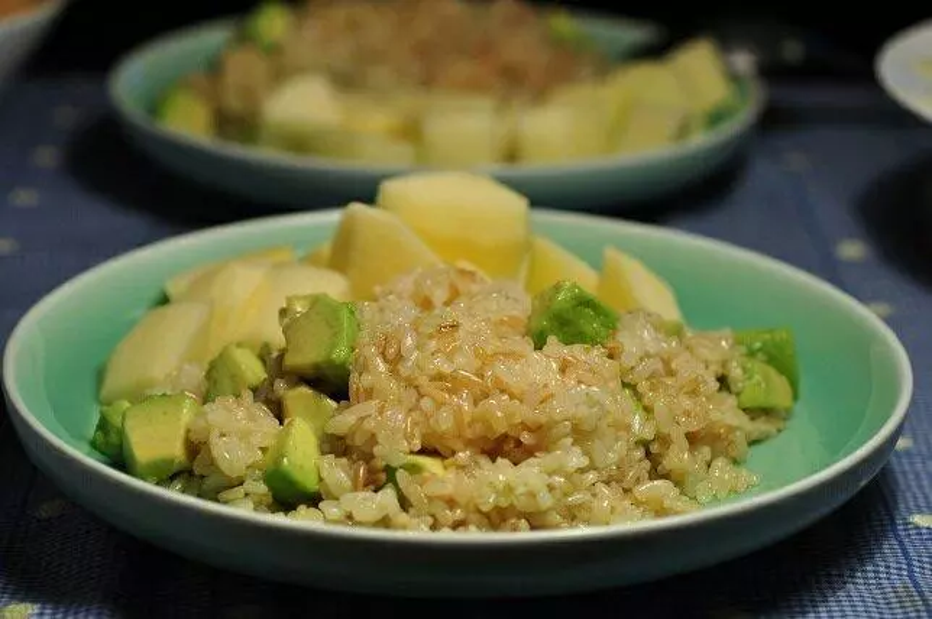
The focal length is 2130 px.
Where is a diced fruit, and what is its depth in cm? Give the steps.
Position in the image: (463, 217)
Opposite edges: (382, 182), (527, 246)
Size in the image = sqrt((527 - 382)^2 + (246 - 182)^2) = 158 px
Real size ≈ 4.7 cm
Depth = focal length * real size / size in the image = 2130 * 4.7 / 158 = 63.4 cm
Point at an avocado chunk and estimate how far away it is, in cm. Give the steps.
Position in the image: (322, 342)
Opposite edges: (319, 385), (326, 294)
Size in the image = sqrt((326 - 319)^2 + (385 - 294)^2) = 91 px
Real size ≈ 2.4 cm
Depth = focal length * real size / size in the image = 2130 * 2.4 / 91 = 56.2 cm
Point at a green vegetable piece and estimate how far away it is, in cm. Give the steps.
Position in the image: (569, 316)
Opposite edges: (531, 311), (617, 321)
Size in the image = sqrt((617 - 531)^2 + (321 - 311)^2) = 87 px
Real size ≈ 2.3 cm
Depth = focal length * real size / size in the image = 2130 * 2.3 / 87 = 56.3 cm
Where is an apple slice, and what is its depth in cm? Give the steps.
Position in the image: (375, 249)
Opposite edges: (333, 242), (439, 259)
Size in the image = sqrt((439 - 333)^2 + (259 - 242)^2) = 107 px
Real size ≈ 3.1 cm
Depth = focal length * real size / size in the image = 2130 * 3.1 / 107 = 61.7 cm
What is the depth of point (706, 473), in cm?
55.4
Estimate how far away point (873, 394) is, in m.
0.580
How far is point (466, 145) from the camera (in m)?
0.780
